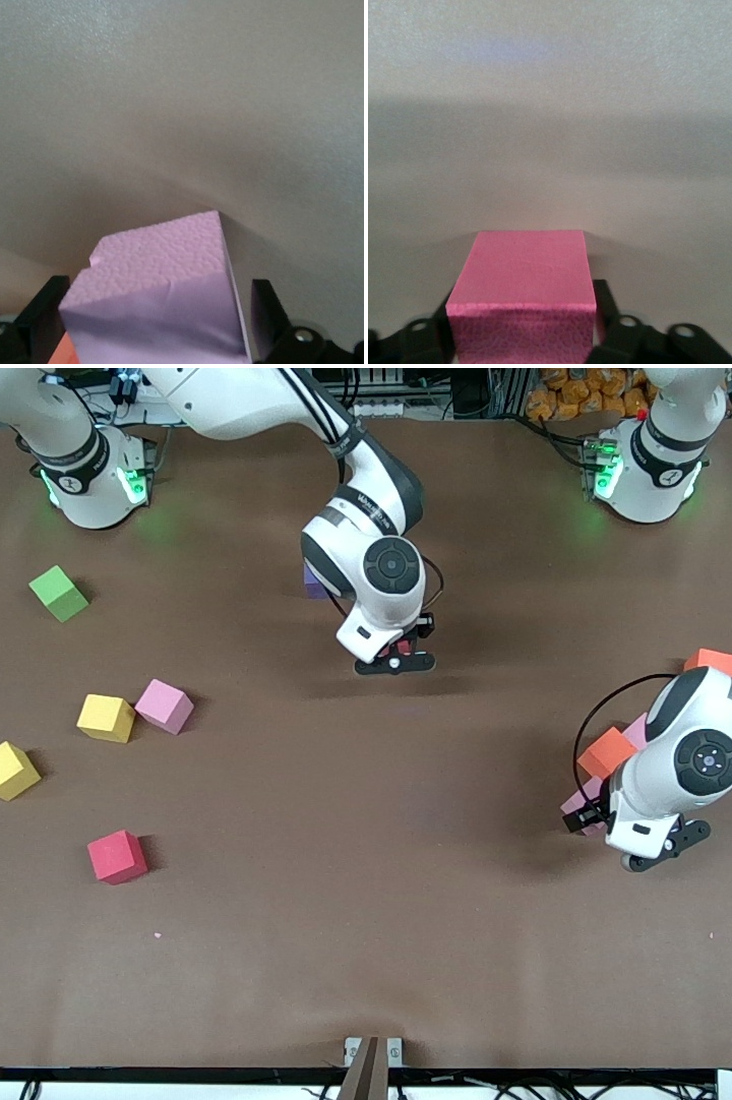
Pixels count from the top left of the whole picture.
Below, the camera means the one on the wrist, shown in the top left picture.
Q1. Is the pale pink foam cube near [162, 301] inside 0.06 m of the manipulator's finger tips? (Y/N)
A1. Y

